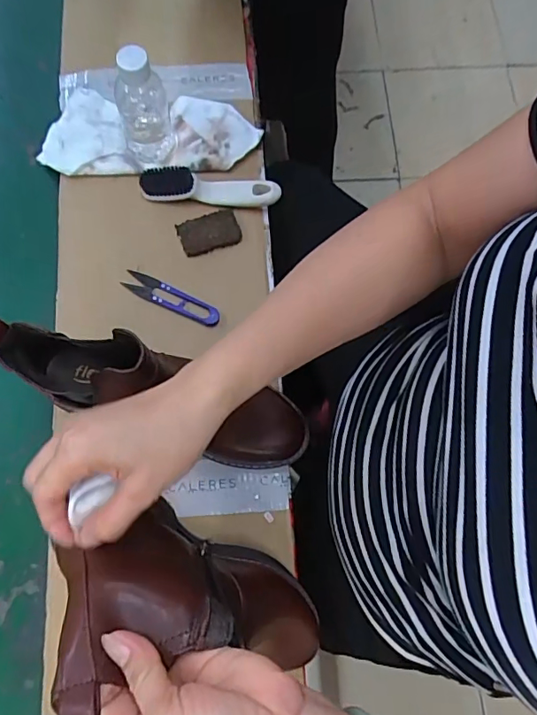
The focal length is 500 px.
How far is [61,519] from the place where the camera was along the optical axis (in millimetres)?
291

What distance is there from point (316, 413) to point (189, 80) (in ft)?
1.479

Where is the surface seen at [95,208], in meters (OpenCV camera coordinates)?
(-0.207, -0.177, 0.583)

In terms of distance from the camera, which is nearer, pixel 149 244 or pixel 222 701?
pixel 222 701

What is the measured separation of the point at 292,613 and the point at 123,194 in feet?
1.593

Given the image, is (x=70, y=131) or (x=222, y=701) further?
(x=70, y=131)

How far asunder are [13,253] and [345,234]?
0.444 metres

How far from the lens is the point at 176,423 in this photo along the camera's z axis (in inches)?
11.20

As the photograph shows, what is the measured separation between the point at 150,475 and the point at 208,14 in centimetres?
77.5

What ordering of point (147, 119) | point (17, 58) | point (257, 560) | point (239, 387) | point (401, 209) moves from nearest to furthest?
point (239, 387), point (401, 209), point (257, 560), point (147, 119), point (17, 58)

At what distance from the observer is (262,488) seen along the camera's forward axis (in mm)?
523

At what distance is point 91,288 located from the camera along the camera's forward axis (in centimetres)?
55.9

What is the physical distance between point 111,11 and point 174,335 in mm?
582

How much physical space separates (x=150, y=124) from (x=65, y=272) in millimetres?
195

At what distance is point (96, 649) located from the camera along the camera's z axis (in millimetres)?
256

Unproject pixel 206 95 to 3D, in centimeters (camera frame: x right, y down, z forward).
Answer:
(-8.0, -33.1, 63.0)

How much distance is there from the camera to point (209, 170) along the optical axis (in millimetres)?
603

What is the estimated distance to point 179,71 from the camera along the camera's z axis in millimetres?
632

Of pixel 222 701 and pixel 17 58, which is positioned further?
pixel 17 58

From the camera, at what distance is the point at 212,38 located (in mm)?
847

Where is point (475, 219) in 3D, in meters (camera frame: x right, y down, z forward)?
(0.136, -0.092, 0.341)

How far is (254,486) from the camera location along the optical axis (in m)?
0.522

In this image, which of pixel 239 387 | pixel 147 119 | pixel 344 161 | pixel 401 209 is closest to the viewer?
pixel 239 387
